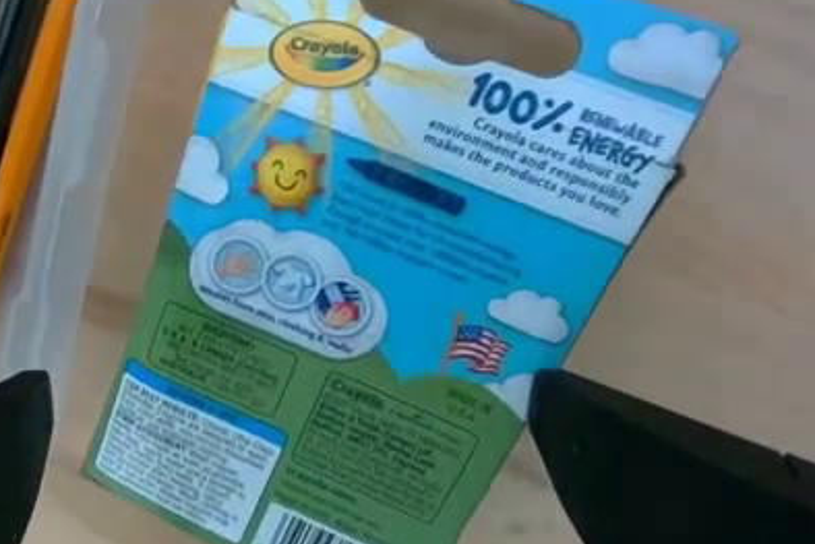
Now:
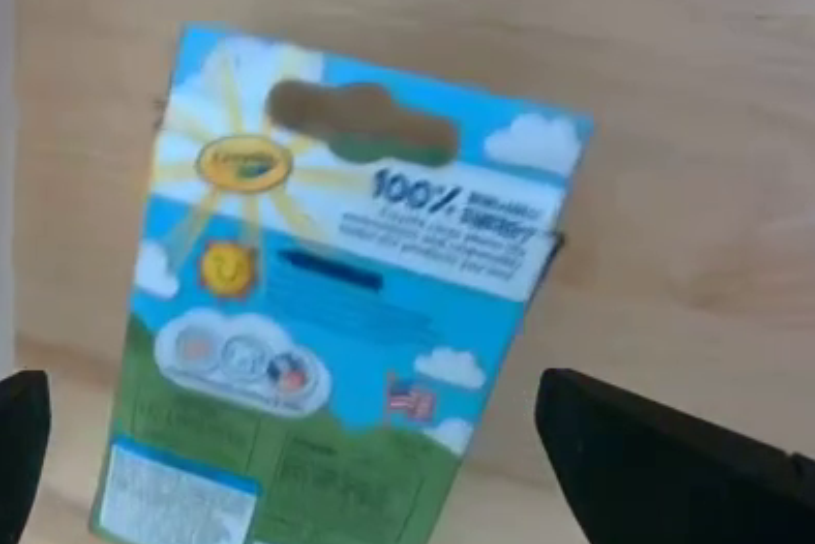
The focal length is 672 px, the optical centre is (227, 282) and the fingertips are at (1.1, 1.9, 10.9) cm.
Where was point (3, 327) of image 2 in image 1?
[88, 257]
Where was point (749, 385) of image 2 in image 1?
out of view
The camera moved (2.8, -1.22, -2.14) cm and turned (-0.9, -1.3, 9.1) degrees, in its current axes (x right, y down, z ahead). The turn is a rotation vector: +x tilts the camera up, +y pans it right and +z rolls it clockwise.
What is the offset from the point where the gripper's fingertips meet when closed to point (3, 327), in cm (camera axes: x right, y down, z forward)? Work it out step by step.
Same point in image 1: (88, 257)
Lens distortion: small
With the camera's turn undone = (88, 257) rotated by (0.9, 1.3, -9.1) degrees = (101, 268)
Shift in x = 101 - 3 = 98 px
Pixels from centre = 101 - 227 = -126 px
Depth = (focal length * move right - pixels from centre * move ahead) / shift = (672 * 2.8 - (-126) * (-2.14)) / 98 = (1881.6 - 269.64) / 98 = 1611.96 / 98 = 16.4 cm
Right of the camera = (x - centre x) * depth / focal length = (3 - 227) * 16.4 / 672 = -5.5 cm
Down from the camera = (y - centre y) * depth / focal length = (327 - 282) * 16.4 / 672 = 1.1 cm
From the fingertips = (right, down, depth) - fingertips = (-5.5, 1.1, 16.4) - (1.1, 1.9, 10.9) = (-6.6, -0.8, 5.5) cm
Between the fingers? no
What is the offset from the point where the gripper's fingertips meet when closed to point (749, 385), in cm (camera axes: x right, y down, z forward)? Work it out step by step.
Same point in image 1: out of view, so can't triangulate
Depth ~ 13.1 cm
Right of the camera = (x - centre x) * depth / focal length = (749 - 227) * 13.1 / 672 = 10.2 cm
Down from the camera = (y - centre y) * depth / focal length = (385 - 282) * 13.1 / 672 = 2.0 cm
From the fingertips = (right, down, depth) - fingertips = (10.2, 2.0, 13.1) - (1.1, 1.9, 10.9) = (9.1, 0.1, 2.2) cm
Between the fingers? no
